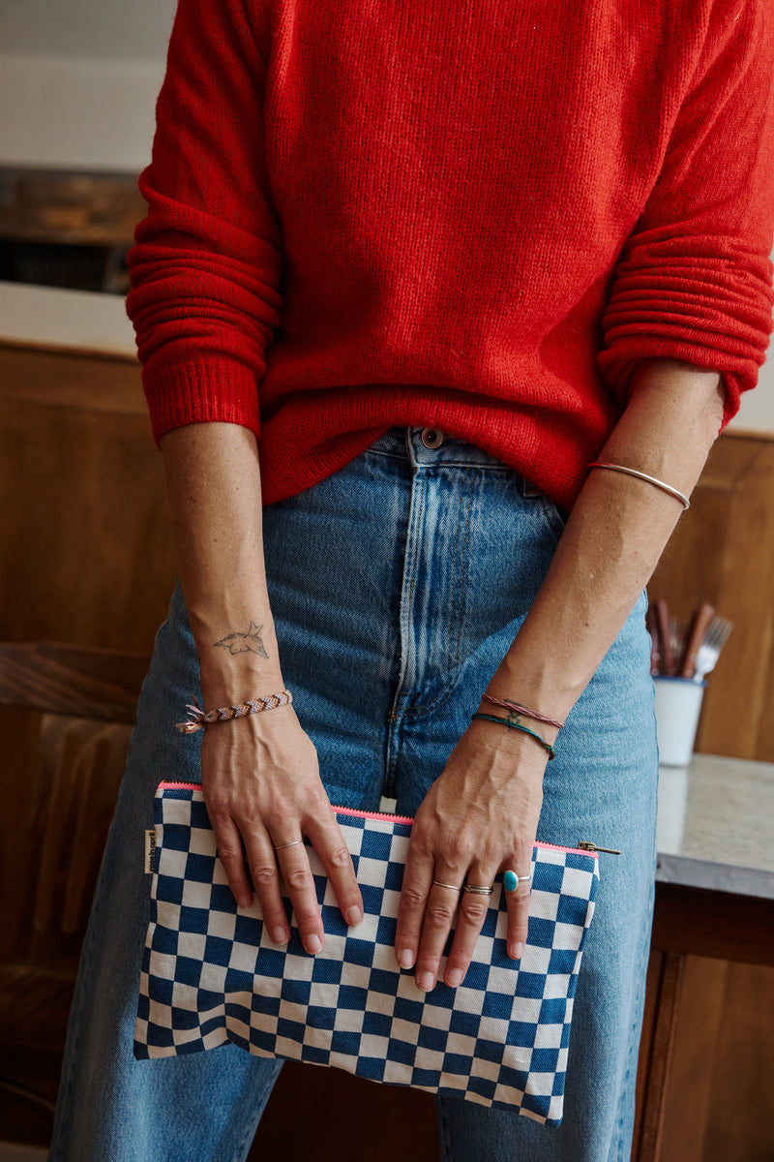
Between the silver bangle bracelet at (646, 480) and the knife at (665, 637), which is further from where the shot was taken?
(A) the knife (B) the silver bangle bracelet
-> (A)
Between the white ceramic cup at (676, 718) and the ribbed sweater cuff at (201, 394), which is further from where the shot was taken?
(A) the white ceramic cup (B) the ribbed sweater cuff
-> (A)
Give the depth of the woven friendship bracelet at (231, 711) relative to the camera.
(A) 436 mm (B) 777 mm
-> (B)
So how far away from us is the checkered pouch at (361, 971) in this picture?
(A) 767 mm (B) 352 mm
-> (A)
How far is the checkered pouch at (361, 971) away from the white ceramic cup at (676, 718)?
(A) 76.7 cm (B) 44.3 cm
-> (A)
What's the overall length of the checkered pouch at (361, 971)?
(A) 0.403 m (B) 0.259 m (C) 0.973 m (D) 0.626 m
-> (B)
